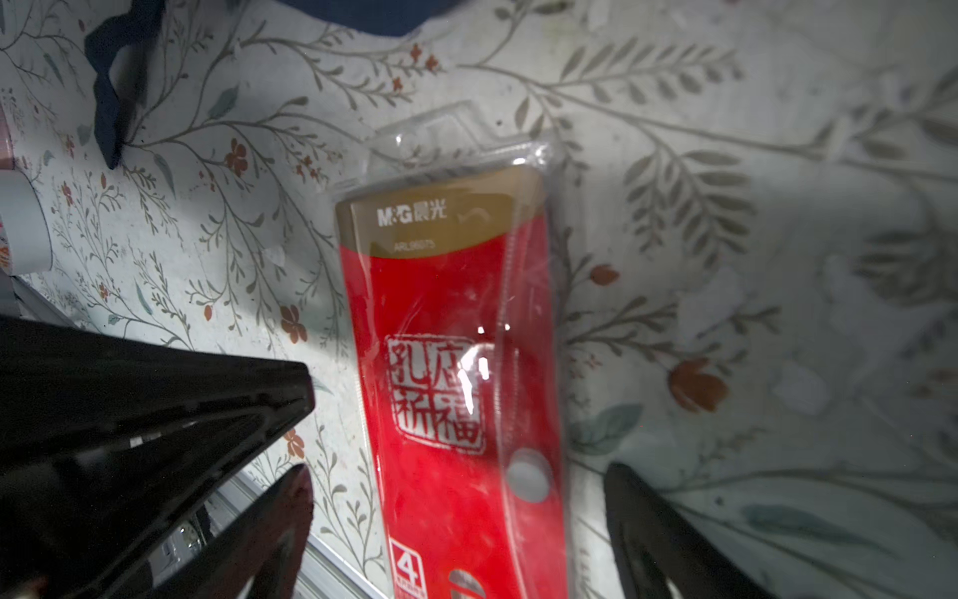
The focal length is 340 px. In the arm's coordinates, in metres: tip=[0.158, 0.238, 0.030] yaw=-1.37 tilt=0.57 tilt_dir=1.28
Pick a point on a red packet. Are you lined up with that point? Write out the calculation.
Red packet: at (445, 363)
Going straight down, the gripper lands at: (477, 457)
Offset right in the image ~ -0.011 m
Offset up in the image ~ 0.027 m
Image right, in the arm's axes = (cos(yaw), sin(yaw)) = (cos(-1.37), sin(-1.37)) = (0.199, -0.980)
Image up, in the arm's axes = (-sin(yaw), cos(yaw)) = (0.980, 0.199)
Move = offset right * image right + offset up * image up = -0.011 * (0.199, -0.980) + 0.027 * (0.980, 0.199) = (0.024, 0.016) m
Goal = tip + move = (0.158, 0.238) + (0.024, 0.016) = (0.182, 0.254) m
Length of the move = sqrt(0.024**2 + 0.016**2) = 0.029 m
Lined up (within 0.02 m)? 0.029 >= 0.02, so no
